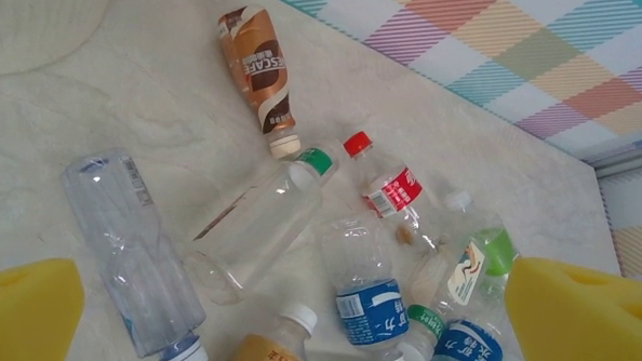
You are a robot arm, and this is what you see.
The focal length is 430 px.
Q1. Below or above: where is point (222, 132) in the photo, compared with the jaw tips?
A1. above

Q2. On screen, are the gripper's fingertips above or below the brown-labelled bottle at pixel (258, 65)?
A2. below

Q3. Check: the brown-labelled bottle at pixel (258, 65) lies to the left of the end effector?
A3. yes

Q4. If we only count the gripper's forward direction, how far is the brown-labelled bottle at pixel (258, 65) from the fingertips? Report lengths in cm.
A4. 35.4

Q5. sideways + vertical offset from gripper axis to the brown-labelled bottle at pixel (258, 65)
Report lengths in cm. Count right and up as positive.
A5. (-3.2, -7.0)

